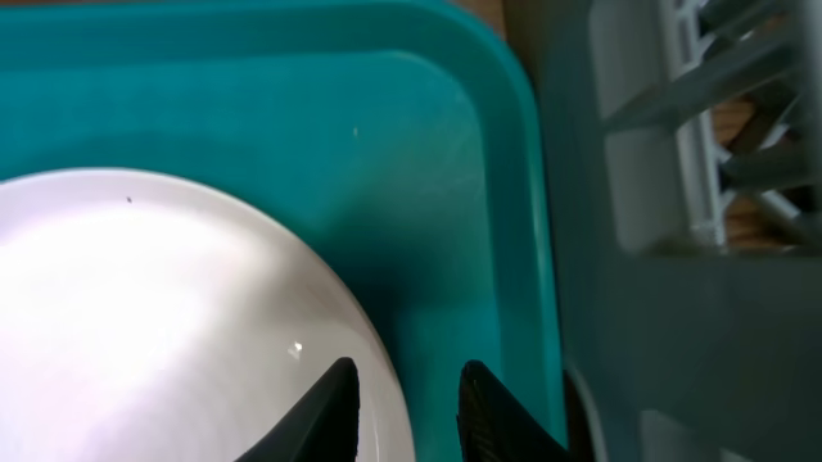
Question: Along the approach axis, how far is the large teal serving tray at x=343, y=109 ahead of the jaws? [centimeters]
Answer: 8.4

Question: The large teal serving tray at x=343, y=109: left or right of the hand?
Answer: left

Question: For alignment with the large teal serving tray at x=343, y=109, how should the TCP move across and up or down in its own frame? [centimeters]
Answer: left 2.4, up 4.8

